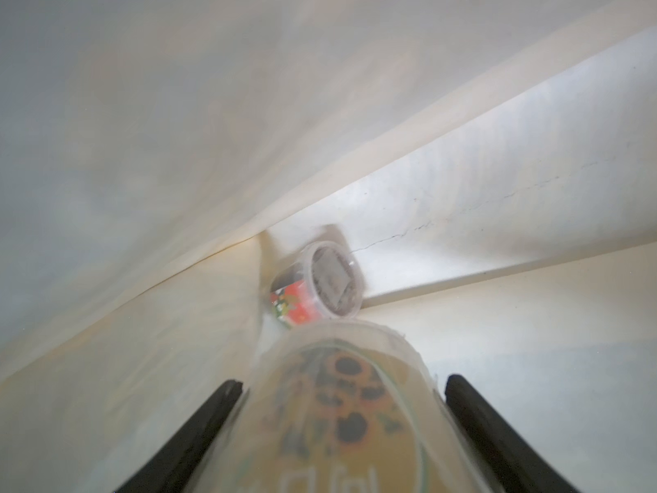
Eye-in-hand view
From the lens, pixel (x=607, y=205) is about 16.6 cm away.
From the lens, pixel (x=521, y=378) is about 18.5 cm away.
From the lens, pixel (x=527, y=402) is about 18.0 cm away.
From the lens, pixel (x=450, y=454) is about 7.0 cm away.
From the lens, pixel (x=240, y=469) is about 6.4 cm away.
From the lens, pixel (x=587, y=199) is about 17.0 cm away.
